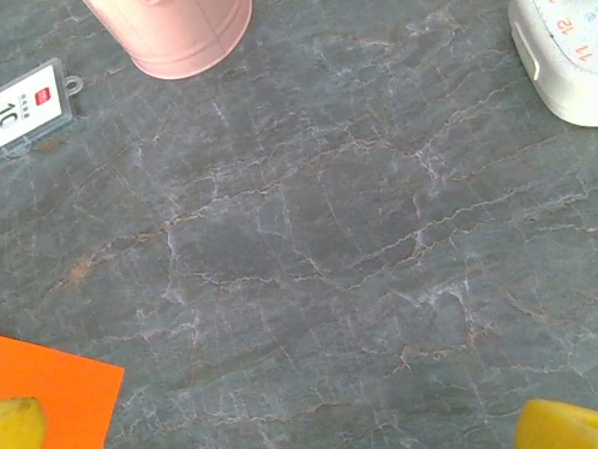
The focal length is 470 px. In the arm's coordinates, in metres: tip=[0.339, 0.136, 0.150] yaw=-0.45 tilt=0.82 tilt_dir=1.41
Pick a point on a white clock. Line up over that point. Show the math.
White clock: at (582, 16)
Spot straight below the gripper: (368, 411)
Gap right in the picture ≈ 0.110 m
Gap up in the picture ≈ 0.168 m
Picture right, in the arm's axes = (cos(yaw), sin(yaw)) = (cos(-0.45), sin(-0.45)) = (0.900, -0.435)
Picture up, in the arm's axes = (-sin(yaw), cos(yaw)) = (0.435, 0.900)
Move = gap right × picture right + gap up × picture up = 0.110 × (0.900, -0.435) + 0.168 × (0.435, 0.900) = (0.172, 0.103) m
Target = tip + move = (0.339, 0.136) + (0.172, 0.103) = (0.511, 0.239) m
Distance to move = √(0.172² + 0.103²) = 0.200 m
Lined up to begin with (within 0.02 m)? 0.200 ≥ 0.02, so no
